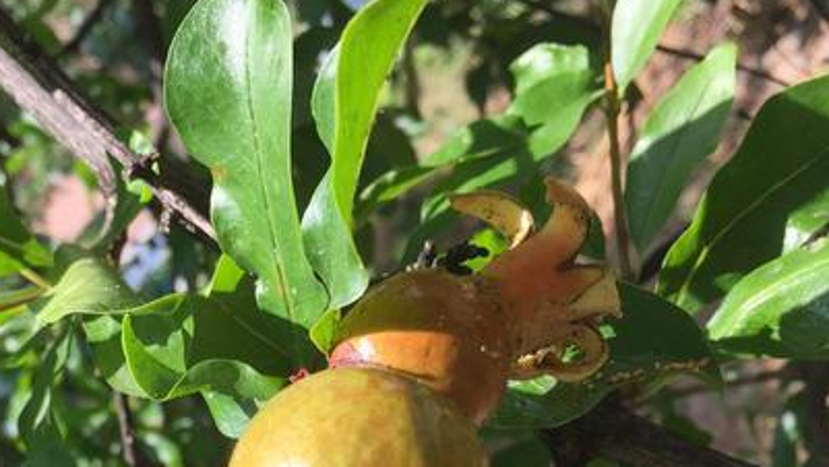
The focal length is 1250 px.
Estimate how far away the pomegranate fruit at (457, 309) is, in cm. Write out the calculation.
Edges: (342, 316), (619, 314)
True span ≈ 4.6 cm
Apparent span = √((619 − 342)² + (316 − 314)²) = 277 px
Depth = focal length × true span ÷ apparent span = 1250 × 4.6 ÷ 277 = 20.8 cm
